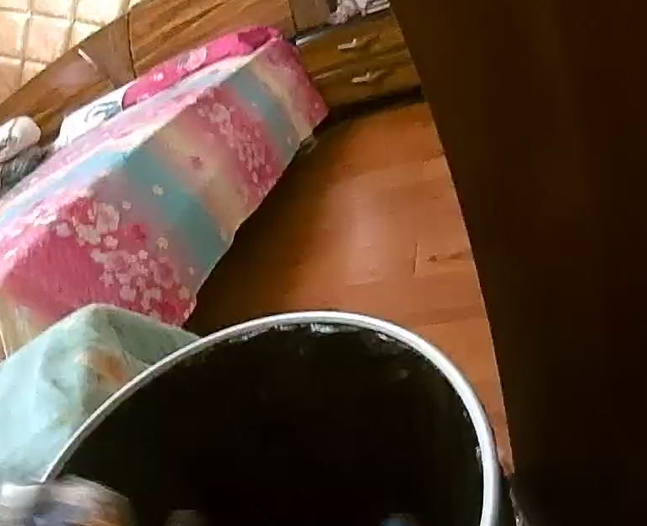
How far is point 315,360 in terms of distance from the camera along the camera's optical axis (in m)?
0.240

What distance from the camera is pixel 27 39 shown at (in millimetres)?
2544

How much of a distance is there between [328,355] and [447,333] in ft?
2.559

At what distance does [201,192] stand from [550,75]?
106.1 centimetres

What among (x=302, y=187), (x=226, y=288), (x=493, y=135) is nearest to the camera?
(x=493, y=135)

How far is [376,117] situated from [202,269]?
1.342m

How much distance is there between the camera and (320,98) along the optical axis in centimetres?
217.2

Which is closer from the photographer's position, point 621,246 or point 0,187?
point 621,246

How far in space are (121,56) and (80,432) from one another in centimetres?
263.9

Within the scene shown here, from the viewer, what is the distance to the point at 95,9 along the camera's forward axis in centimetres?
242.7

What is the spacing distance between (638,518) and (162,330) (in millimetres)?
540

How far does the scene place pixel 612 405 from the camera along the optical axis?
0.371m

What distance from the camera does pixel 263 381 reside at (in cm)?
25.1

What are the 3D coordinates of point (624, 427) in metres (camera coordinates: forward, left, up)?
(0.380, -0.260, -0.123)

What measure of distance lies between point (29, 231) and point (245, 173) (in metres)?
0.688

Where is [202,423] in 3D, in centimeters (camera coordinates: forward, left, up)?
(25.3, 6.1, -8.0)

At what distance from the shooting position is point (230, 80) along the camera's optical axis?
159.7 cm

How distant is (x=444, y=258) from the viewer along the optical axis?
3.841ft

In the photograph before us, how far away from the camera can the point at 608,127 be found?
265mm

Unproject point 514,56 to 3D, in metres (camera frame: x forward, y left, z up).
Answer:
(0.259, -0.103, 0.117)

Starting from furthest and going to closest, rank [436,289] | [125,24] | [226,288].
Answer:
[125,24] → [226,288] → [436,289]

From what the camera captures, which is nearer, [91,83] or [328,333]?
[328,333]

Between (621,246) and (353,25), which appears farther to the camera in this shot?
(353,25)
